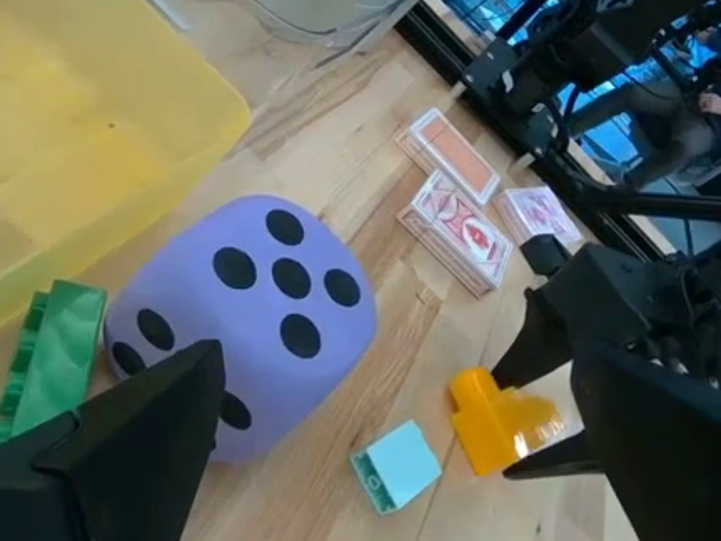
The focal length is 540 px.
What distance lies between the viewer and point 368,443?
0.282m

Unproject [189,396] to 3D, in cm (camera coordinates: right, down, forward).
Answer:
(-2.8, 2.1, 8.8)

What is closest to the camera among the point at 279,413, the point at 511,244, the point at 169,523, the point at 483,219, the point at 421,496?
the point at 169,523

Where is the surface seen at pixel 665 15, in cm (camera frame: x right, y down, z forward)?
(26.6, -22.2, 47.0)

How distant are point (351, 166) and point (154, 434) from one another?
343 mm

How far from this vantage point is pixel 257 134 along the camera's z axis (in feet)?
1.176

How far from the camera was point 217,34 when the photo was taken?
1.281 ft

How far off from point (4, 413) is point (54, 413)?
15mm

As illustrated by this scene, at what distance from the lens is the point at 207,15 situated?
0.395 meters

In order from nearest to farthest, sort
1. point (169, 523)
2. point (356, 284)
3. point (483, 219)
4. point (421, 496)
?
point (169, 523)
point (356, 284)
point (421, 496)
point (483, 219)

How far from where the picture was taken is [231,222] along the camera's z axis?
197mm

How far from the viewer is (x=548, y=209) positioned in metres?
0.533

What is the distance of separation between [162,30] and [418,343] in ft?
0.740

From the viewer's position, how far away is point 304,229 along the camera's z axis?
218 millimetres

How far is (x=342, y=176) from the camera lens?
39.1 centimetres

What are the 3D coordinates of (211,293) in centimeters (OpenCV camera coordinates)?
(-5.0, 0.8, 18.1)

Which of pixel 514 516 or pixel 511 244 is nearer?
pixel 514 516

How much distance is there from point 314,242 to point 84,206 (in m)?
0.120

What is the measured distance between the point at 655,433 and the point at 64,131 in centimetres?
28.6

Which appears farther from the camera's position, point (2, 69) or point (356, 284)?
point (2, 69)

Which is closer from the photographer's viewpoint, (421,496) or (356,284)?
(356,284)

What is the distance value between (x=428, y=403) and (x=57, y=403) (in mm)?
206

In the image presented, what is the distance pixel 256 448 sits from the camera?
20.0 centimetres
